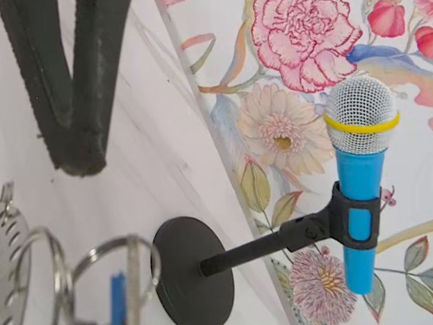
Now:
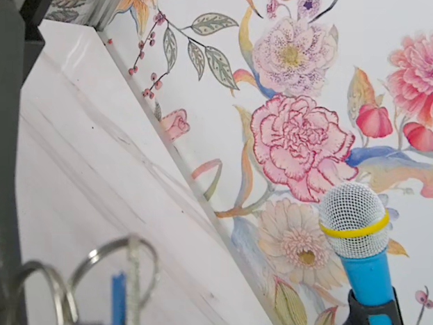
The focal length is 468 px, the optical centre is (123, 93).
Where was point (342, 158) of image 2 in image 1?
[343, 52]
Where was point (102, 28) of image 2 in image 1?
out of view
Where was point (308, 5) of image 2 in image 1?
out of view
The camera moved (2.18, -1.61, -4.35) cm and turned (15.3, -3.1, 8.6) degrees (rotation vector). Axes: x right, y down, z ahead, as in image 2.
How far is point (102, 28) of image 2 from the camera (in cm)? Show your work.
Match in image 1: out of view, so can't triangulate
Depth: about 95.9 cm
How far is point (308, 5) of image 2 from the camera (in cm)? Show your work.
Match in image 1: out of view, so can't triangulate
Depth: about 65.0 cm
